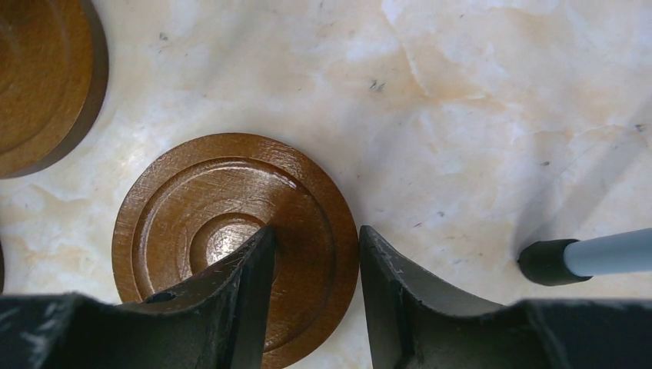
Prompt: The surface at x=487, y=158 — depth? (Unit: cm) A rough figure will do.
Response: Depth: 15 centimetres.

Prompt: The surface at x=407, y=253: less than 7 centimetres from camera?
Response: no

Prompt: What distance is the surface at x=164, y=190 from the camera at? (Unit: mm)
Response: It's about 148 millimetres away.

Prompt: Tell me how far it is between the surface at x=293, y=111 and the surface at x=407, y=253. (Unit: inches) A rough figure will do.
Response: Estimated: 3 inches.

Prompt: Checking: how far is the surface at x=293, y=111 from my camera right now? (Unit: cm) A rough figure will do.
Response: About 15 centimetres from the camera.

